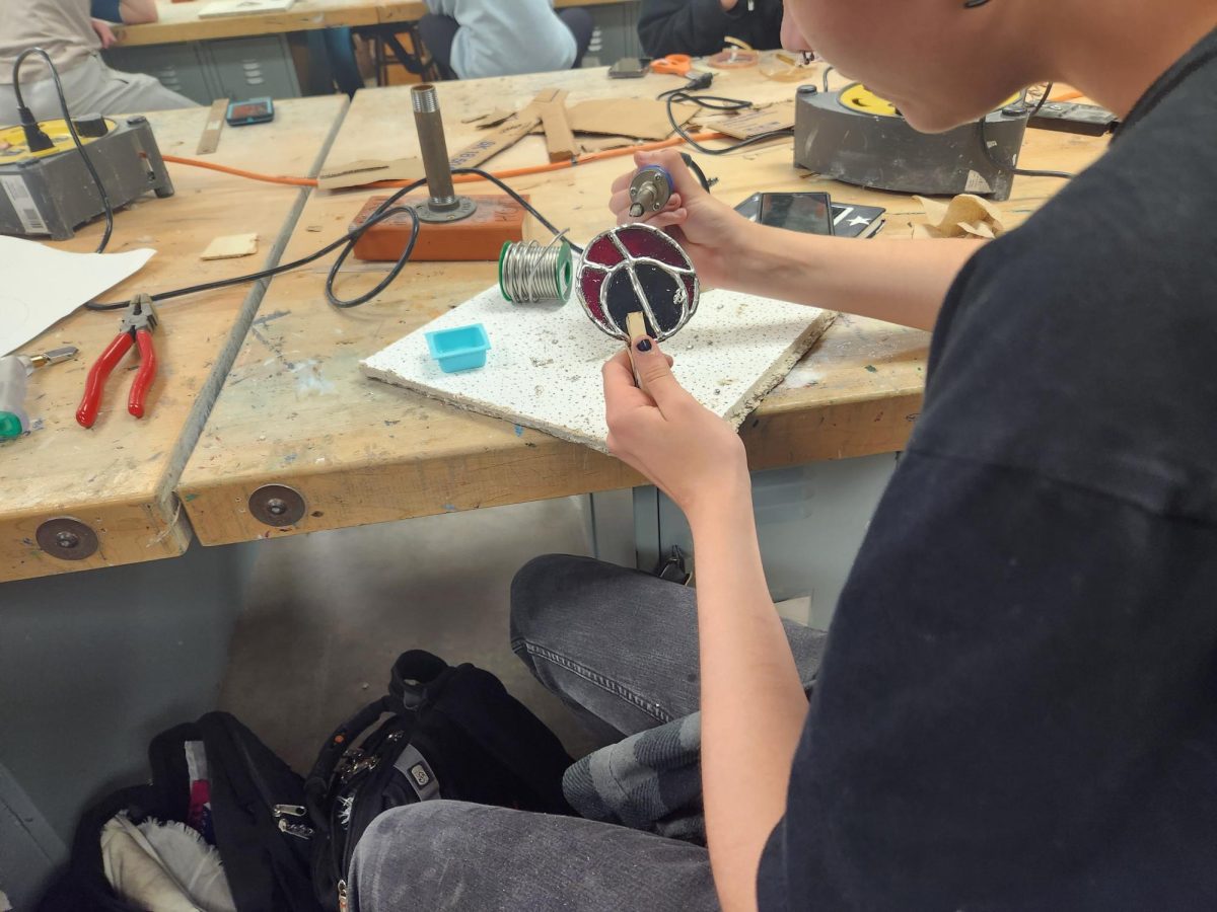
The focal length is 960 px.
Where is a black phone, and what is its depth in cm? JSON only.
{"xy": [791, 212], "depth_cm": 95.5}
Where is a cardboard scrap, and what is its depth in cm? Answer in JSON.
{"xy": [628, 117], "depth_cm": 128.3}
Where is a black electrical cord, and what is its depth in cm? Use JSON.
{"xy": [348, 248], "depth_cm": 92.2}
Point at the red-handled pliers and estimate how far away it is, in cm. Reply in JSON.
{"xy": [115, 354], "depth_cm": 77.0}
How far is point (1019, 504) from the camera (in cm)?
41.3
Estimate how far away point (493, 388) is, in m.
0.72
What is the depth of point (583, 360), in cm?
75.6
